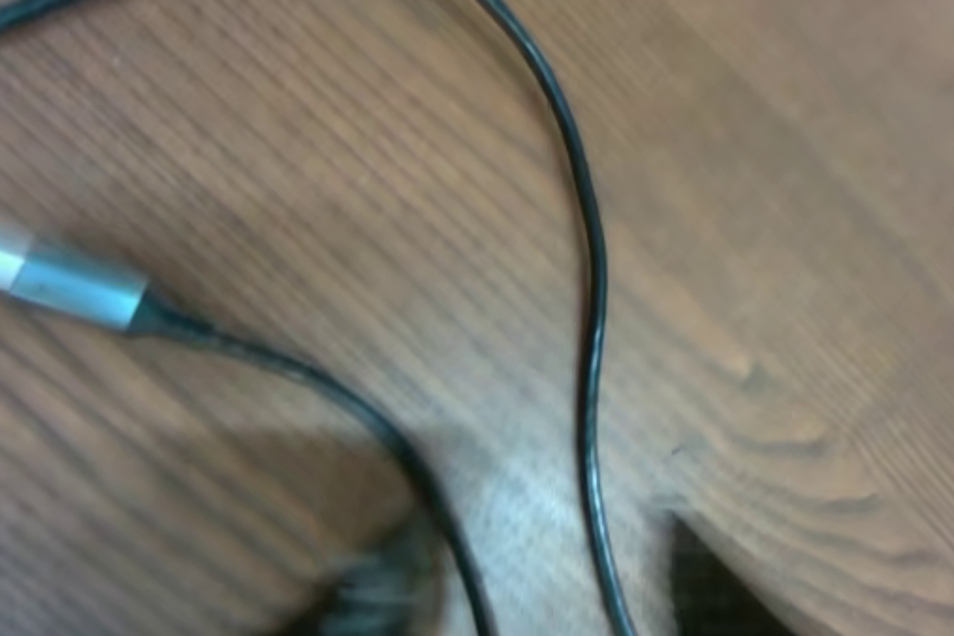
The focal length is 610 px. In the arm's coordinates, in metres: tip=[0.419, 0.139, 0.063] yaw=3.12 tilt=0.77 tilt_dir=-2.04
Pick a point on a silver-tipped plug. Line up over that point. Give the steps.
Silver-tipped plug: pixel (34, 270)
Where the gripper would land: (442, 505)
Offset right in the picture ≈ -0.095 m
Offset up in the picture ≈ 0.052 m
Picture right, in the arm's axes = (cos(yaw), sin(yaw)) = (cos(3.12), sin(3.12)) = (-1.000, 0.022)
Picture up, in the arm's axes = (-sin(yaw), cos(yaw)) = (-0.022, -1.000)
Move = offset right × picture right + offset up × picture up = -0.095 × (-1.000, 0.022) + 0.052 × (-0.022, -1.000) = (0.094, -0.054) m
New position = tip + move = (0.419, 0.139) + (0.094, -0.054) = (0.513, 0.085) m
Distance to move = √(0.094² + (-0.054)²) = 0.108 m
Already lined up (within 0.02 m)? 0.108 ≥ 0.02, so no
